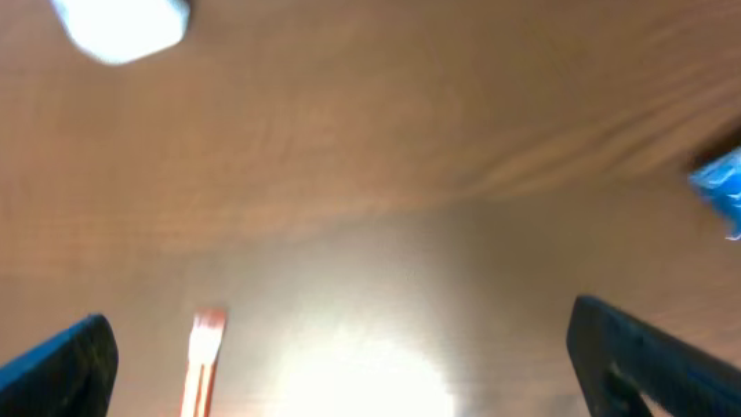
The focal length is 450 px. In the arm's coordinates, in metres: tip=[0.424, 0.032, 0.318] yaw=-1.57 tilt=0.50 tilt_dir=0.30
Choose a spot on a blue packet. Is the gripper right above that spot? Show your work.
Blue packet: pixel (734, 181)
Going straight down, the gripper lands at: (388, 232)
Gap right in the image ≈ 0.273 m
Gap up in the image ≈ 0.045 m
Image right, in the arm's axes = (cos(yaw), sin(yaw)) = (cos(-1.57), sin(-1.57)) = (0.001, -1.000)
Image up, in the arm's axes = (-sin(yaw), cos(yaw)) = (1.000, 0.001)
Move = gap right × image right + gap up × image up = 0.273 × (0.001, -1.000) + 0.045 × (1.000, 0.001) = (0.045, -0.273) m
Goal = tip + move = (0.424, 0.032) + (0.045, -0.273) = (0.469, -0.241) m
Length of the move = √(0.045² + (-0.273)²) = 0.277 m
Lined up (within 0.02 m)? 0.277 ≥ 0.02, so no
